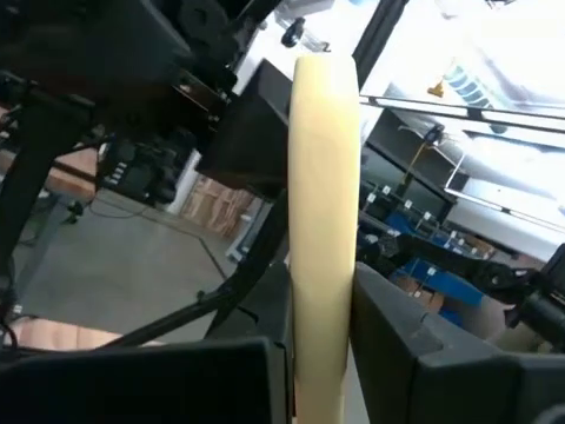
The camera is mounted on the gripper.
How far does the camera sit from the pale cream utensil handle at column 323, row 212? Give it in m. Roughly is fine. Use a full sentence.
The distance between the lens and the pale cream utensil handle at column 323, row 212 is 0.1 meters.
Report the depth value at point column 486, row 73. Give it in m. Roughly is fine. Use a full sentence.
Point column 486, row 73 has a depth from the camera of 3.4 meters.
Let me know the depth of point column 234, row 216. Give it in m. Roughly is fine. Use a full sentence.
The camera is separated from point column 234, row 216 by 5.3 meters.
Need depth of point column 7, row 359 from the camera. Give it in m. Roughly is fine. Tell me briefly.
Point column 7, row 359 is at a depth of 0.6 meters.
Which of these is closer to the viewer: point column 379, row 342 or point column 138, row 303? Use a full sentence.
Of point column 138, row 303 and point column 379, row 342, the one nearer the lens is point column 379, row 342.
